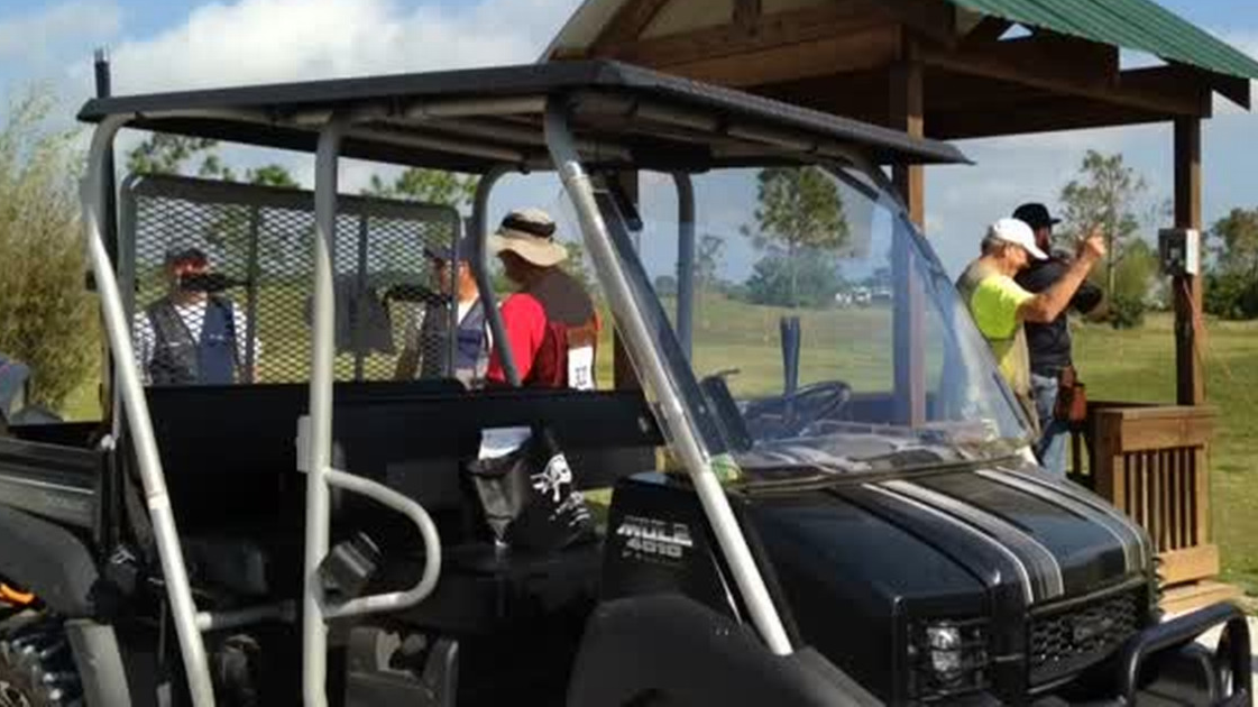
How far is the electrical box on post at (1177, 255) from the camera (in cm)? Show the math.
Edge pixels: (1178, 227), (1178, 276)
Physical span ≈ 26.8 cm
Span in pixels = 276 − 227 = 49 px
Focal length ≈ 1670 px
Distance from the camera = focal length × physical span / span in pixels = 1670 × 26.8 / 49 = 913.4 cm
